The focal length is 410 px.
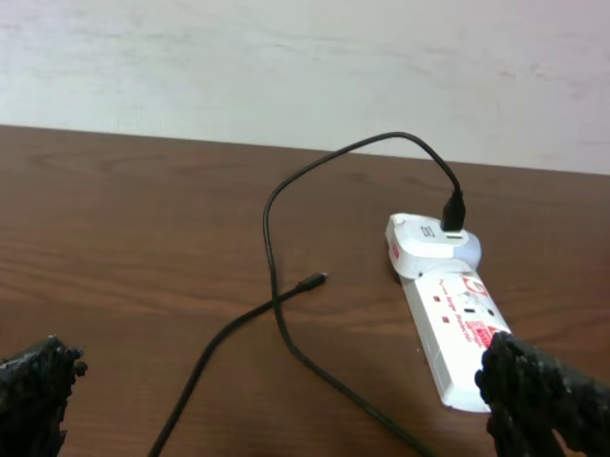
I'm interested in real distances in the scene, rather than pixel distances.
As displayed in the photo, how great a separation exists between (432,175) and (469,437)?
386 millimetres

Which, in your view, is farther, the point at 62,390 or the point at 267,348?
the point at 267,348

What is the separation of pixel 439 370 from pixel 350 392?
0.070 m

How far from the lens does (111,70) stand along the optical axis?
539 mm

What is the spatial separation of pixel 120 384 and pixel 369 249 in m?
0.265

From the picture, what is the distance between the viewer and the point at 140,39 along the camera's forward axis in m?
0.520

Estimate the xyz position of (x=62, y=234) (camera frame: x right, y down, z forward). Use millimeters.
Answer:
(-244, 6, 393)

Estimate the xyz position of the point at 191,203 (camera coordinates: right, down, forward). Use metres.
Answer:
(-0.132, -0.029, 0.466)

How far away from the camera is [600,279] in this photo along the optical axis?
17.39 inches

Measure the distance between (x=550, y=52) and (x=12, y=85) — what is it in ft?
2.404

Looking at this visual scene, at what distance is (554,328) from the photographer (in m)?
0.375

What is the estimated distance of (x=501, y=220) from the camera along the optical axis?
0.517 m

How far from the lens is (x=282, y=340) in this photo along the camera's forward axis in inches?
12.56

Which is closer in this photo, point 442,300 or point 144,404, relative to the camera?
point 144,404

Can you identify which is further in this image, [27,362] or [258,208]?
[258,208]

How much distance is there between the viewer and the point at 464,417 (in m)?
0.289

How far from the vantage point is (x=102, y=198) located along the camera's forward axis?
0.454 meters

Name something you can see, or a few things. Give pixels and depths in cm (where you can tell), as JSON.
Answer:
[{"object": "white socket", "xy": [453, 317], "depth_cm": 33.6}, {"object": "thin black charger cable", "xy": [267, 239]}]
